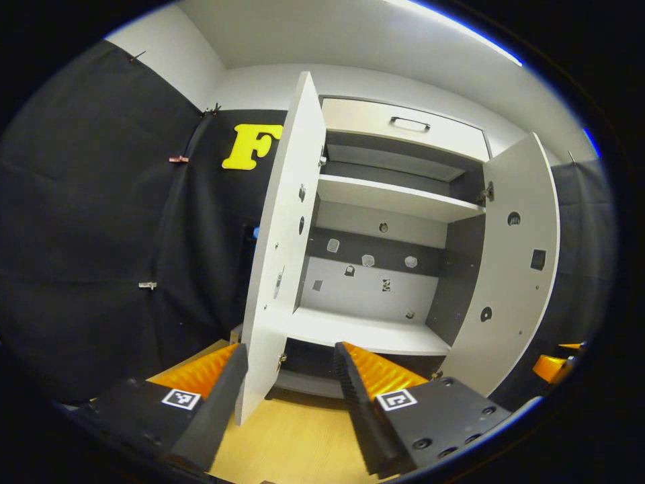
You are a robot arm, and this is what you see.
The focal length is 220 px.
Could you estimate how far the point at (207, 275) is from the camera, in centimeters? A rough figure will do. 80 cm, roughly.
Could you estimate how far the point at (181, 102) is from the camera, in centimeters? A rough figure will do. 78 cm, roughly.
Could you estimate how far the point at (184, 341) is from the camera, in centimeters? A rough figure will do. 79 cm, roughly.
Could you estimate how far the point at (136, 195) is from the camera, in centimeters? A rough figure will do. 72 cm, roughly.
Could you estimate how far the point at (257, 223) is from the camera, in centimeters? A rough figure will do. 81 cm, roughly.
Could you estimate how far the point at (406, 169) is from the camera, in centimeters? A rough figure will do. 69 cm, roughly.
